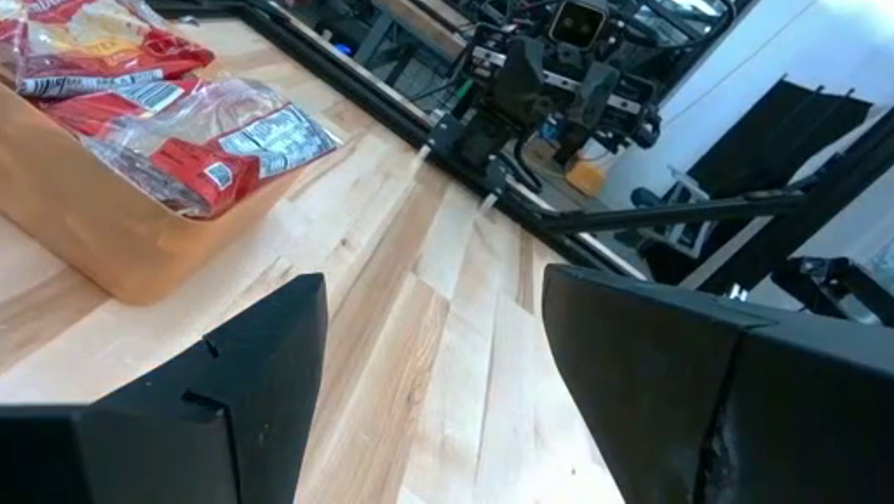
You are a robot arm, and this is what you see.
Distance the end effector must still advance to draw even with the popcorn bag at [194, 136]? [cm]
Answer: 19.1 cm
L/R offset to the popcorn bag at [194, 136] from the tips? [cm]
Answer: left 10.8 cm
